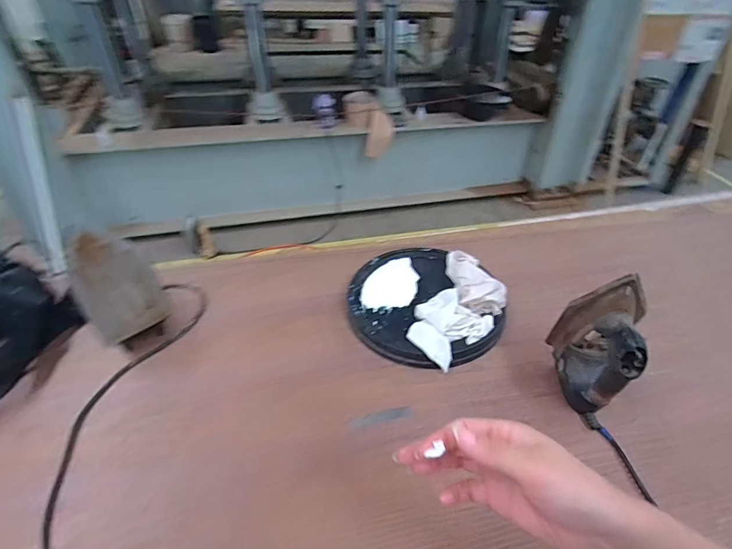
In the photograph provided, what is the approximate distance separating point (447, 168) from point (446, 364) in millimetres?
2136

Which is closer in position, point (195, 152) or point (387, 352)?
point (387, 352)

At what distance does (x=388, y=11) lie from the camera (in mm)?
2181

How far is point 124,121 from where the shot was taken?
226.5 centimetres

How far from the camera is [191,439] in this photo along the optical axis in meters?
0.693

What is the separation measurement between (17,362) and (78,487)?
280 mm

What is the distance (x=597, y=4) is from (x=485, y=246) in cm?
186.1

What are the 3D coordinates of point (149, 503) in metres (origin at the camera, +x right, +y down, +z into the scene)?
(-0.294, 0.314, 0.619)

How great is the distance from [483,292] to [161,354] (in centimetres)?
61.1

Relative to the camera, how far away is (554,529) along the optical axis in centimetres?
28.5

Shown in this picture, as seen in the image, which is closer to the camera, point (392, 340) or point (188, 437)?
point (188, 437)

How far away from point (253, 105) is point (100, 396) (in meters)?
1.952

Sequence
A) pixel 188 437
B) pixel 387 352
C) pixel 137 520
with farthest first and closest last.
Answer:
pixel 387 352 → pixel 188 437 → pixel 137 520

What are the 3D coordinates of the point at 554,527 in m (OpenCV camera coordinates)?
(0.130, 0.173, 0.284)

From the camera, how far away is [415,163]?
102.57 inches

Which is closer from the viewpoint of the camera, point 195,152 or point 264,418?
point 264,418

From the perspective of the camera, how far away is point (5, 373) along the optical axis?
0.765 metres

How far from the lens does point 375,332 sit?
0.802m

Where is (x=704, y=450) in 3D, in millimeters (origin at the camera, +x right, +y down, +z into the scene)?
(532, 276, 630)

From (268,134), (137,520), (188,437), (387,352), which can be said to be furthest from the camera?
(268,134)

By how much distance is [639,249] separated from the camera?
115.2cm

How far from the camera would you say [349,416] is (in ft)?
2.412

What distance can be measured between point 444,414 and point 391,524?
0.194 m
